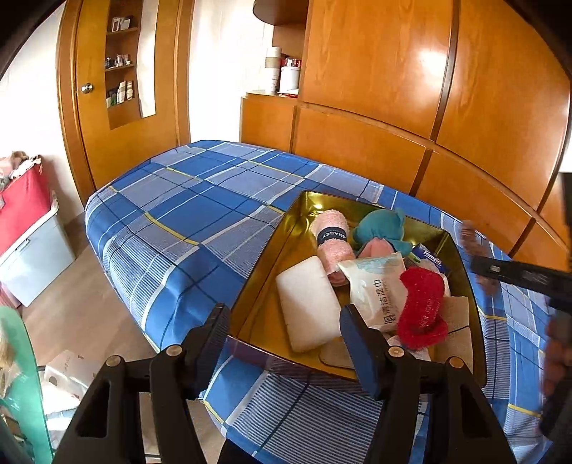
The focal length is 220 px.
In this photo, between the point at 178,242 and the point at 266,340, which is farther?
the point at 178,242

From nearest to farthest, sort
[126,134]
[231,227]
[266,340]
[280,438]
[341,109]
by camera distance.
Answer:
[280,438] < [266,340] < [231,227] < [341,109] < [126,134]

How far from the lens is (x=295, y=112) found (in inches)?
21.95

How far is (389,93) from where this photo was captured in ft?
1.27

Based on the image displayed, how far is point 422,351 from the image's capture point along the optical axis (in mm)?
151

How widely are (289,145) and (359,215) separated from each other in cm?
40.5

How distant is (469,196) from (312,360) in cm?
55.3

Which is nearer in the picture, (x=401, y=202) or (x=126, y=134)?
(x=401, y=202)

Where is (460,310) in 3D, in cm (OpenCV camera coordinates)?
(18.9, 6.6, 17.2)

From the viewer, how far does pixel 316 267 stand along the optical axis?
234mm

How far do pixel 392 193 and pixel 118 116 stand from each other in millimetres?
2525

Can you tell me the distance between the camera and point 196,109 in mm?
1365

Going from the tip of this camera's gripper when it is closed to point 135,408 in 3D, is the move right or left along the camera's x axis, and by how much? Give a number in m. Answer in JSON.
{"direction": "left", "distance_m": 0.054}

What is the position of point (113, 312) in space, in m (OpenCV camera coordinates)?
(-0.749, 0.278, 0.714)

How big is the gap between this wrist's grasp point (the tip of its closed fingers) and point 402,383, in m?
0.09

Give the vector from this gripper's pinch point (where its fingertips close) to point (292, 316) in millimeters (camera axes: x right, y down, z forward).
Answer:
(8, 33, 81)

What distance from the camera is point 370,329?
8.8 centimetres

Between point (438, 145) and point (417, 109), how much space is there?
101mm

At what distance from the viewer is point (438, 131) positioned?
37.5 cm

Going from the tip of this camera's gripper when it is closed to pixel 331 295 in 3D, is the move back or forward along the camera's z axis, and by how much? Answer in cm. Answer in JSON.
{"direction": "forward", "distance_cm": 8.1}

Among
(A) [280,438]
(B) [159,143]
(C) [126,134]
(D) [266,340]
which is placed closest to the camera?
(A) [280,438]

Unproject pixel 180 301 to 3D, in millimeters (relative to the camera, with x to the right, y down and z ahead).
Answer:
(-118, 60, 224)

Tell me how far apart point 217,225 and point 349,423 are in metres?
0.32

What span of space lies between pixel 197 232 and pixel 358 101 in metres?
0.49

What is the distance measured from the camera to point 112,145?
101.7 cm

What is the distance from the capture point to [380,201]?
1.461 ft
